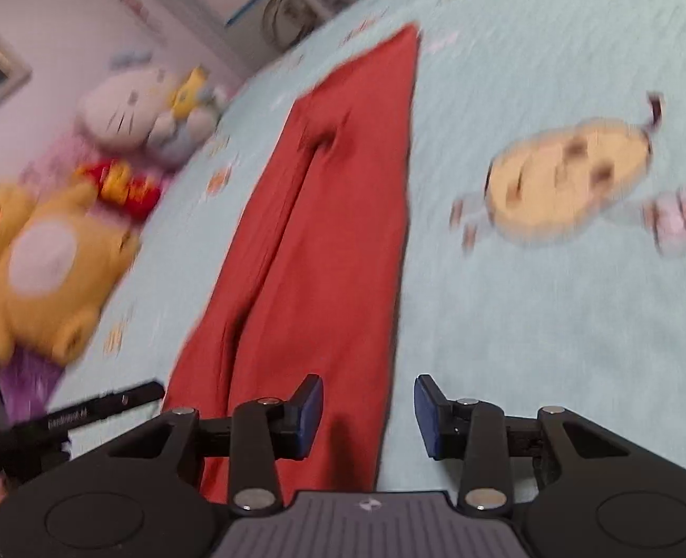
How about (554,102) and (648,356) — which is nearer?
(648,356)

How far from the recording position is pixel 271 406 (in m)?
0.10

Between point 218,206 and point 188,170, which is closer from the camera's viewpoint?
point 218,206

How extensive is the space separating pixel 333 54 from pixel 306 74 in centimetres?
7.7

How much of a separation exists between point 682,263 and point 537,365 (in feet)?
0.24

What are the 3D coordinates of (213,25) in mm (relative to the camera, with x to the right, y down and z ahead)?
(-891, -1680, 2121)

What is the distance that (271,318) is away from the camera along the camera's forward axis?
268 millimetres

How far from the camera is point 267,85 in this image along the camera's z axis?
3.709 ft

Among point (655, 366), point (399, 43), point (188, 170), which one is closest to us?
point (655, 366)

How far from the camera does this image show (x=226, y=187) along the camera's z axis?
0.65 meters

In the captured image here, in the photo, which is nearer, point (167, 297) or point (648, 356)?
point (648, 356)

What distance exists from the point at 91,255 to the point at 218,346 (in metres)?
0.82

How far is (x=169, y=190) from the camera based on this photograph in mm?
1227

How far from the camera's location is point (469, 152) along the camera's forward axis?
24.5cm

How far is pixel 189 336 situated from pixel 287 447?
29.7 cm

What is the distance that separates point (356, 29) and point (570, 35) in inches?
28.27

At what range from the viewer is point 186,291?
1.574 ft

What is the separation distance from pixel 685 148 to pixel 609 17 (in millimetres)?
200

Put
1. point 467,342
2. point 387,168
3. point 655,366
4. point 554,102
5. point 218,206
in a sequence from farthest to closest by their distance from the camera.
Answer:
1. point 218,206
2. point 387,168
3. point 554,102
4. point 467,342
5. point 655,366

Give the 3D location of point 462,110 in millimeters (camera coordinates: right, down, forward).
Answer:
(93, -134, 282)

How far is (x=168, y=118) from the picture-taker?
50.78 inches

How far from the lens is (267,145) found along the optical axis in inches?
24.83

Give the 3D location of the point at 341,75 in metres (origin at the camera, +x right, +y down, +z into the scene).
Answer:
(-0.007, -0.301, 0.529)
